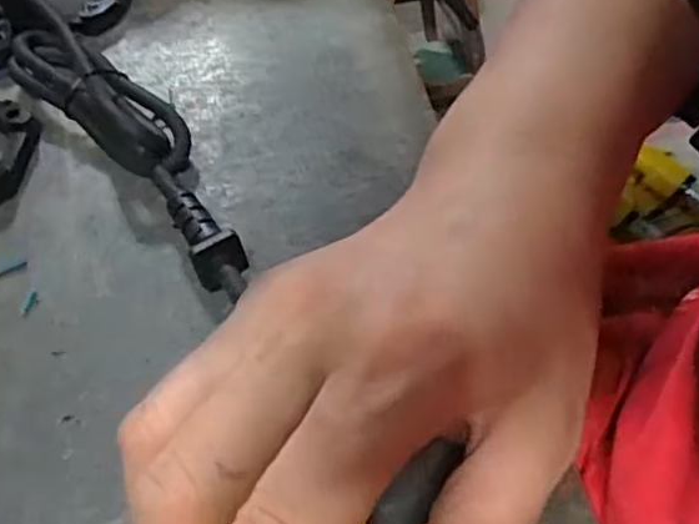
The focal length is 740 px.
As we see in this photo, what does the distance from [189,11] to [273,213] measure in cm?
14.0

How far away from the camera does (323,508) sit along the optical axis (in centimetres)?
13.0

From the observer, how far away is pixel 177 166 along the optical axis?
28.4 cm

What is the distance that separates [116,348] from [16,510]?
0.185 ft

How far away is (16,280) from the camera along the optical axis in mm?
257

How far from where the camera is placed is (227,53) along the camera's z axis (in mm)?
334

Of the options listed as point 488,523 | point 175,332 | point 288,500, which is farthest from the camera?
point 175,332

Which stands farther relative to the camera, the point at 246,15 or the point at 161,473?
the point at 246,15

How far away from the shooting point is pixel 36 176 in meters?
0.29

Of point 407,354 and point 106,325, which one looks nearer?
point 407,354

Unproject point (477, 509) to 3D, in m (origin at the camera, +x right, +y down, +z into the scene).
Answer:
(0.026, 0.051, 0.155)

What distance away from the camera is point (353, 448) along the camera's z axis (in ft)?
0.44

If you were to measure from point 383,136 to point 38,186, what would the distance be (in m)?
0.14

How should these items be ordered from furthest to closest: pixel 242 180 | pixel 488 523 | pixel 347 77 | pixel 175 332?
pixel 347 77 → pixel 242 180 → pixel 175 332 → pixel 488 523

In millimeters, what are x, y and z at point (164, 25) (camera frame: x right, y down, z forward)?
(-88, -112, 349)

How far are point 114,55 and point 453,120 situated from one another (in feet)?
0.62

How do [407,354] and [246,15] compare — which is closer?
[407,354]

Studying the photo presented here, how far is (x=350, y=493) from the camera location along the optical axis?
0.429 ft

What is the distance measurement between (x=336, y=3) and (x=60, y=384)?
0.22m

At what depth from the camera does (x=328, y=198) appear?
0.910 feet

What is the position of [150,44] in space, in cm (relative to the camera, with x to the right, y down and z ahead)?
(-9.2, -10.0, 33.9)

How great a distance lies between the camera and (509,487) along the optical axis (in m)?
0.16
